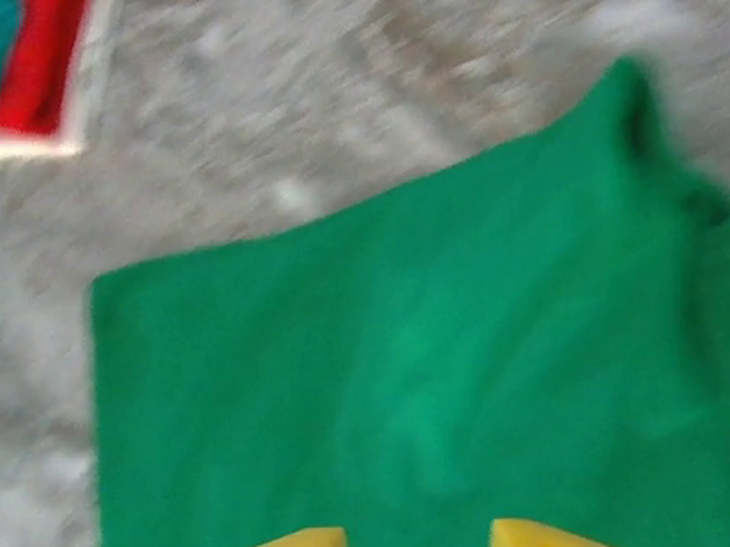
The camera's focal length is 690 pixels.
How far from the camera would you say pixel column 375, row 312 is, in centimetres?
25.3cm
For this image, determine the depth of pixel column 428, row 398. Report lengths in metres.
0.232m
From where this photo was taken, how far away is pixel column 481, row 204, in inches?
9.3in
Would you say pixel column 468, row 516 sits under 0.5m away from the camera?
yes
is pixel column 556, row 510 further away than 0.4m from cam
no
